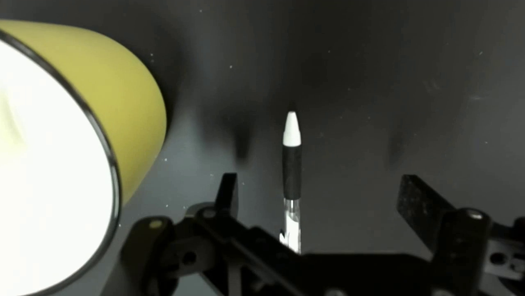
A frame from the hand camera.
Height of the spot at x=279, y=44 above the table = 0.0 in
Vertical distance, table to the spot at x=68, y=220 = 3.3 in
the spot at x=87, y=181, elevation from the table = 3.3 in
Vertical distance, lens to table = 6.8 in
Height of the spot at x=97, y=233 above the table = 3.4 in
